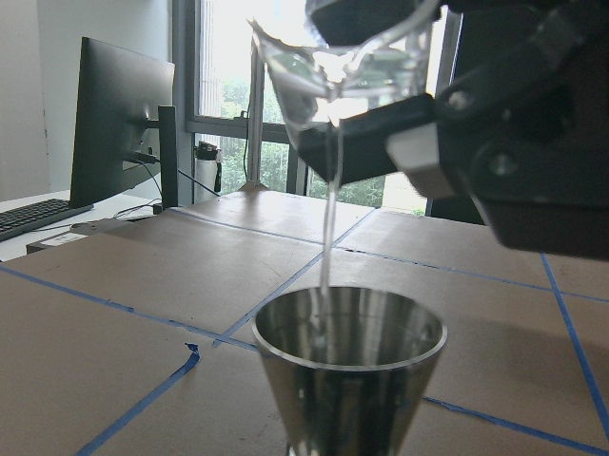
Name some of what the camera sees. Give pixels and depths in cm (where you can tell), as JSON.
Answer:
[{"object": "cup", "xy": [343, 66], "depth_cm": 17.6}, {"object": "thin stream", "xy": [328, 218]}]

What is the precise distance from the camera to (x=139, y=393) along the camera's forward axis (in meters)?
0.411

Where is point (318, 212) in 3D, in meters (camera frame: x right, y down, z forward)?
(0.034, -0.047, 1.137)

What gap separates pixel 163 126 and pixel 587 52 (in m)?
1.049

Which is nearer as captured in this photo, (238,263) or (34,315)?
(34,315)

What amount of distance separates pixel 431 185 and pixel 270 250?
0.677m

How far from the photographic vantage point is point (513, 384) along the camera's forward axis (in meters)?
0.475

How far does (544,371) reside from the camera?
0.502 m

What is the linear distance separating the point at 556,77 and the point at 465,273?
71.2cm

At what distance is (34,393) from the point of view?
398 millimetres

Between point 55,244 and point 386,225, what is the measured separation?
714mm

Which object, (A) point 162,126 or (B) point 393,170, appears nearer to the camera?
(B) point 393,170

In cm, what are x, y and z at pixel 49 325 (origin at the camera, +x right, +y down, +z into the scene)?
(-29.6, 11.0, 51.0)

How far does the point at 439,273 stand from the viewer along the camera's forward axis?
783 mm

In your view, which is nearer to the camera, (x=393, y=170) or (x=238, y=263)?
(x=393, y=170)

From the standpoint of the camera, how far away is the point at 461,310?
2.110 feet

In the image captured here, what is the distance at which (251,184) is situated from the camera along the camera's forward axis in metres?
1.319

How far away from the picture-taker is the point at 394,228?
1.046 m
